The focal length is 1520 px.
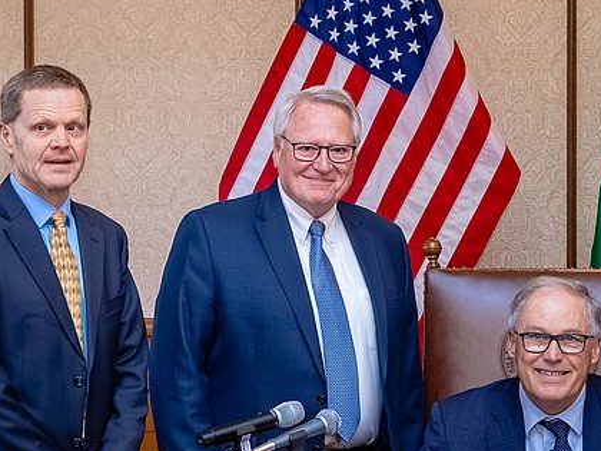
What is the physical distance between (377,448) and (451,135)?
2021mm

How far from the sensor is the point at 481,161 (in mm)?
5003

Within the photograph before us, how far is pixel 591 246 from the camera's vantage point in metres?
5.19

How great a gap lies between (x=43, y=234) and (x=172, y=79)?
277 centimetres

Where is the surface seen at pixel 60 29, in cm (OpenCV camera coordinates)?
(-85, -70, 569)

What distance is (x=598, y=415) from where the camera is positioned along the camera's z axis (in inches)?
107

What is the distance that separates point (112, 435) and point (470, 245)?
7.44ft

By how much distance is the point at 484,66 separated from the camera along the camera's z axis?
5.48 metres

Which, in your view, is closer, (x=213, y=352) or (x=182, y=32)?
(x=213, y=352)

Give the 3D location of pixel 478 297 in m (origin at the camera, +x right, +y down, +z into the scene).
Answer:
(0.40, 0.16, 3.43)

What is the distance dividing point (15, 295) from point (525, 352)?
3.07 ft

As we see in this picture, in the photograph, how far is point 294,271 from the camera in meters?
3.08

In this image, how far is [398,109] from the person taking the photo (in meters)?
4.97

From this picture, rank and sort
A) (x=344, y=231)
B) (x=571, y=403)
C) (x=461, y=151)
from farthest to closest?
(x=461, y=151), (x=344, y=231), (x=571, y=403)

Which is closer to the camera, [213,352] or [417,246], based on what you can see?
[213,352]

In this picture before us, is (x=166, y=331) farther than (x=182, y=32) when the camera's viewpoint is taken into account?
No

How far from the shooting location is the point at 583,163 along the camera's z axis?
214 inches

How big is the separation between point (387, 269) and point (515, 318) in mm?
553

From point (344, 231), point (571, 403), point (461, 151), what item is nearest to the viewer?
point (571, 403)

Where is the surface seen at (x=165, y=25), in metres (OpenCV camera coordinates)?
(-0.48, -0.72, 5.63)

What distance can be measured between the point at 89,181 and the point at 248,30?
792 millimetres

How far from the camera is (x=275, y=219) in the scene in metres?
3.12

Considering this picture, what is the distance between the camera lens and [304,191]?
3050 mm
